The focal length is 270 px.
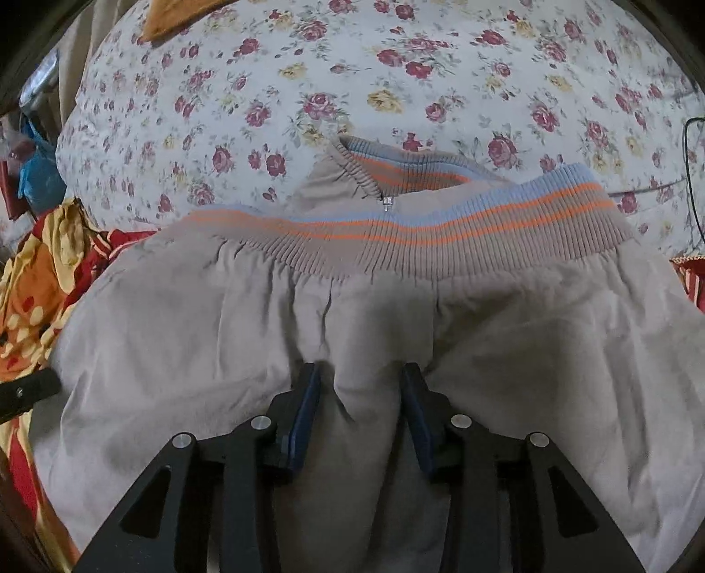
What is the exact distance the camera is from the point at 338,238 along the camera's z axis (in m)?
0.157

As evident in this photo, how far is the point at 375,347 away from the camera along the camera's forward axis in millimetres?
113

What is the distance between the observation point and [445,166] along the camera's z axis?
0.170 metres

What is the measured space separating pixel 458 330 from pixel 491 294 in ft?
0.080

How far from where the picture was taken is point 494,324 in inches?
4.45

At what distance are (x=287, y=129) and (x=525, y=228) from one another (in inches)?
7.96

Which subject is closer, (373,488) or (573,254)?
(373,488)

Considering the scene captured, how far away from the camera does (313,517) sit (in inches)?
2.73

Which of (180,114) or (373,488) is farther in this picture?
(180,114)

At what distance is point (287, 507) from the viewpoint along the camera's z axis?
2.70 inches

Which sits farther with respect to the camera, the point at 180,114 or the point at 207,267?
the point at 180,114

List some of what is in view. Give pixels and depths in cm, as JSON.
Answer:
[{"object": "beige jacket", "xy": [220, 335], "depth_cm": 11.2}]

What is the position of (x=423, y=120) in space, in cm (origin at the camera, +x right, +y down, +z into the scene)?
(5.1, -14.0, 17.3)

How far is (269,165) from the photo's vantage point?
213 mm

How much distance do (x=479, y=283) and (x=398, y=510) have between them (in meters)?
0.108

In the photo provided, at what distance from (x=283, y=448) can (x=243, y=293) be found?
0.266 ft

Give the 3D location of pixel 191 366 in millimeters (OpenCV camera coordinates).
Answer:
(-75, 30, 103)

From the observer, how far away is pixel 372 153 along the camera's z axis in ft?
0.593
